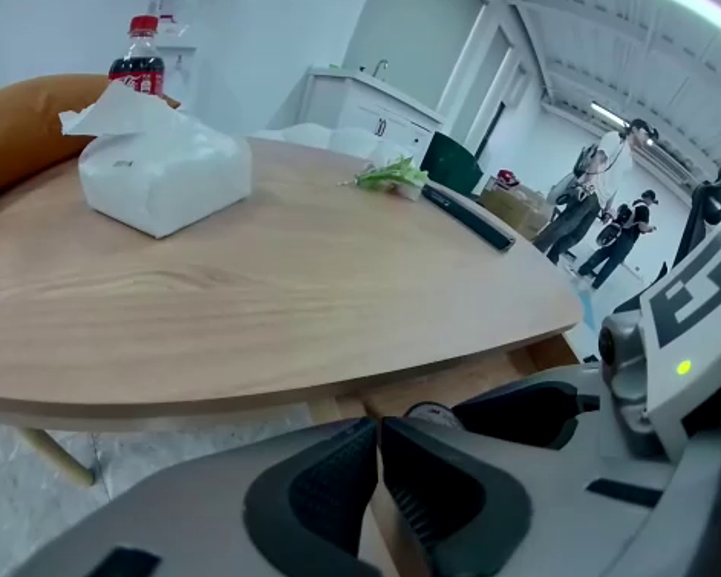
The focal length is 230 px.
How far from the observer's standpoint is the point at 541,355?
0.929ft

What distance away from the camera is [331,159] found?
1.254 ft

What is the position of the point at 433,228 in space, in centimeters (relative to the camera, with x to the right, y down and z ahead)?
(8.3, -7.0, 25.5)

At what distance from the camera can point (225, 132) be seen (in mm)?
1202

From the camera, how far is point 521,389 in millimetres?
119

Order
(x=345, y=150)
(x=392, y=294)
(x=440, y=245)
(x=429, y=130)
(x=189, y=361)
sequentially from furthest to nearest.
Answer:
1. (x=429, y=130)
2. (x=345, y=150)
3. (x=440, y=245)
4. (x=392, y=294)
5. (x=189, y=361)

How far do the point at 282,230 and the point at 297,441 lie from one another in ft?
0.420

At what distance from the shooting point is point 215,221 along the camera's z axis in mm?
139

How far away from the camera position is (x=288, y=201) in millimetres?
192

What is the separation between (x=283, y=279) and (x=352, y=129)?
48.92 inches

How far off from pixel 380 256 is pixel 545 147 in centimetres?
513.8

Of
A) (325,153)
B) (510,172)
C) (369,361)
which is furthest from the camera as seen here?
(510,172)

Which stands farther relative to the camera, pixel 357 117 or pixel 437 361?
pixel 357 117

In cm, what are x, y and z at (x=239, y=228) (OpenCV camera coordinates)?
(-7.8, -3.9, 14.0)

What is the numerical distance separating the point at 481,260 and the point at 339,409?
0.206 meters

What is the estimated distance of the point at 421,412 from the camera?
0.137m

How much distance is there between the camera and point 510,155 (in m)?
3.447

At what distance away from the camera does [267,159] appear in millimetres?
280

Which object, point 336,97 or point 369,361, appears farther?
point 336,97

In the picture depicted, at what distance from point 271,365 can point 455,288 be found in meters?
0.137

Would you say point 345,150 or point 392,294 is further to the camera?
point 345,150

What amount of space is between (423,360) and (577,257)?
5.418 m

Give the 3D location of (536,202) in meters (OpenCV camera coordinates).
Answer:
(2.196, -1.134, 2.396)
